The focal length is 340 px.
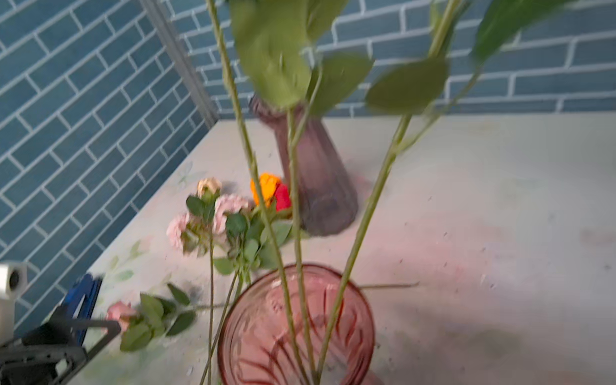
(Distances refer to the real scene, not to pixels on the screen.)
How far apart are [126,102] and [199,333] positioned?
58.7cm

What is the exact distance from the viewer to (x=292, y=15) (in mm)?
175

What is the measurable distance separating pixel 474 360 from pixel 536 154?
311mm

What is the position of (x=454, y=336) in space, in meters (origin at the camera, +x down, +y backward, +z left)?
(0.151, -0.389, -0.158)

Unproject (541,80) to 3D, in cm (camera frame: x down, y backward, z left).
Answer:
(-15.2, -60.0, -34.3)

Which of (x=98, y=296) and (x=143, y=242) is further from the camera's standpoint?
(x=143, y=242)

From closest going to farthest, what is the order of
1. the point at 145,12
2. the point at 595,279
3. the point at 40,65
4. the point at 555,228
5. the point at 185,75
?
the point at 595,279 < the point at 555,228 < the point at 40,65 < the point at 145,12 < the point at 185,75

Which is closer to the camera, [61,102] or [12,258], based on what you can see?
[12,258]

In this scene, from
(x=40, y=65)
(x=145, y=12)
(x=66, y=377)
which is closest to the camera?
(x=66, y=377)

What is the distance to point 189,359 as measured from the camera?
1.462 feet

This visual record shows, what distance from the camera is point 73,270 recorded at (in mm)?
696

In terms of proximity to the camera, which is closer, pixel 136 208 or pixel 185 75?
pixel 136 208

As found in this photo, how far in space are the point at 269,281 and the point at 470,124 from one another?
1.691ft

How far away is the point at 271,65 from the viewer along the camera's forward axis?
18.5cm

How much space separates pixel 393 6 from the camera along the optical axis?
2.020 feet

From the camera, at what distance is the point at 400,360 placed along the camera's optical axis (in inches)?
15.08

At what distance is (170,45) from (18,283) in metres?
0.730

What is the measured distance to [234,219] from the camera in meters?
0.558

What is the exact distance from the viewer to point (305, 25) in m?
0.180

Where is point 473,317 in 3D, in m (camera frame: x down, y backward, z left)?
(0.133, -0.399, -0.181)

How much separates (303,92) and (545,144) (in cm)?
48.9

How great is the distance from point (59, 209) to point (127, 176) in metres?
0.177

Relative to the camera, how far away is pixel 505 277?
424mm
